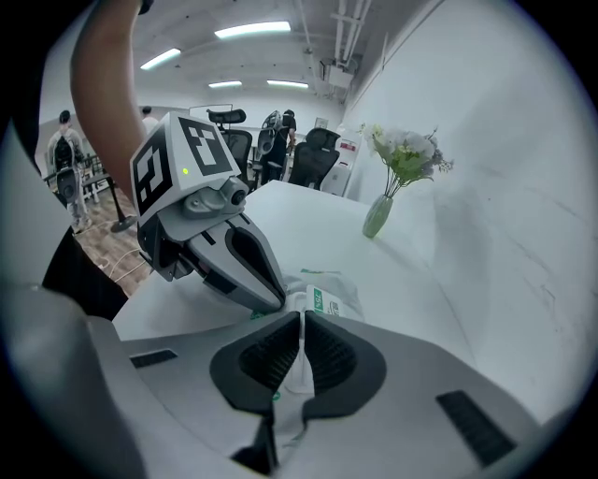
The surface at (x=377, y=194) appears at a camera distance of 88 centimetres.
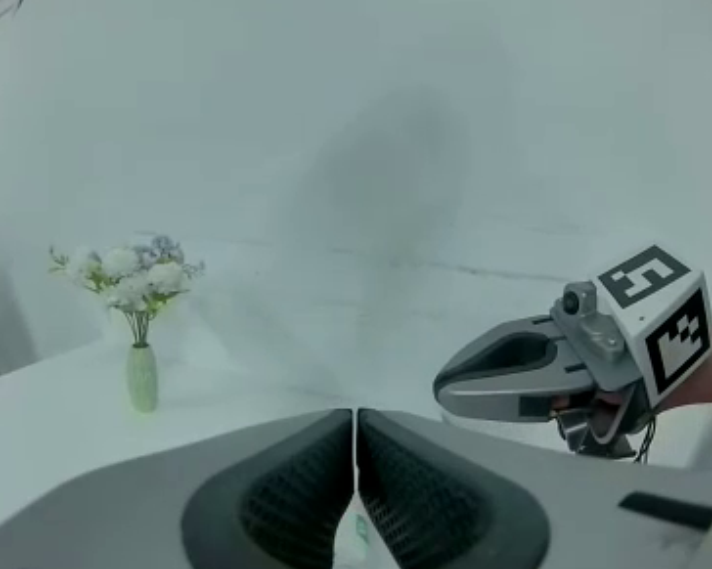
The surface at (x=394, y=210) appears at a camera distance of 58 centimetres.
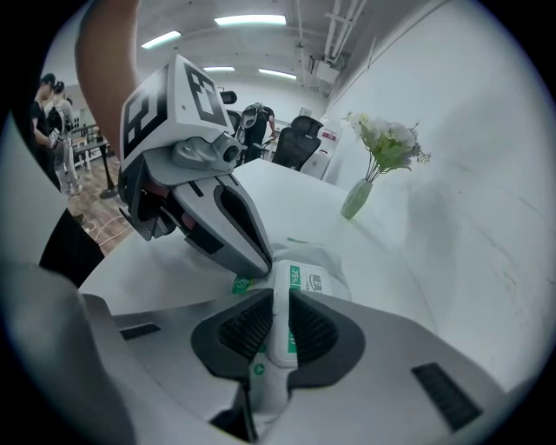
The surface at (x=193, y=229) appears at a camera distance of 8 centimetres.
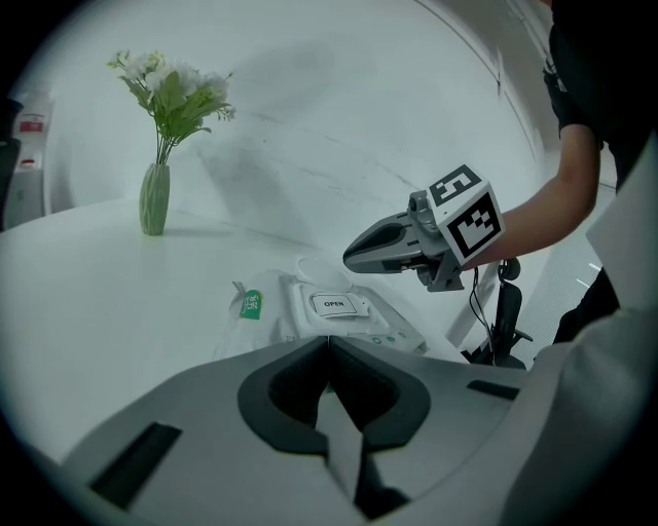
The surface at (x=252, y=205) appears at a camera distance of 40 centimetres.
